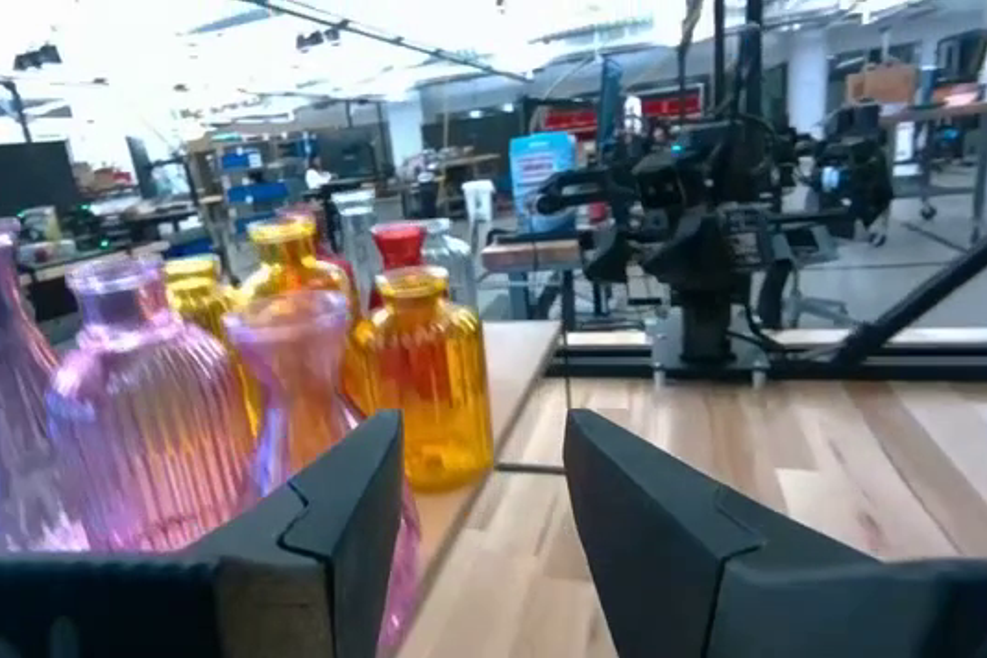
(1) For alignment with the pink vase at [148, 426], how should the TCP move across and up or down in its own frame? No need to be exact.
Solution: left by 102 mm / down by 37 mm
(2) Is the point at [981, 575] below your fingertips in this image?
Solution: yes
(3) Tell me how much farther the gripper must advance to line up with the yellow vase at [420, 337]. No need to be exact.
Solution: 147 mm
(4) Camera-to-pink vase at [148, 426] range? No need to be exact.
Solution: 189 mm
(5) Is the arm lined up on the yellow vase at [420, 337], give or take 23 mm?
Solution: no
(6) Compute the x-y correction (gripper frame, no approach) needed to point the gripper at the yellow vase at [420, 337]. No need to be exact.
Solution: left by 18 mm / down by 35 mm
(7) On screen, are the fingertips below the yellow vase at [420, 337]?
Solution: yes
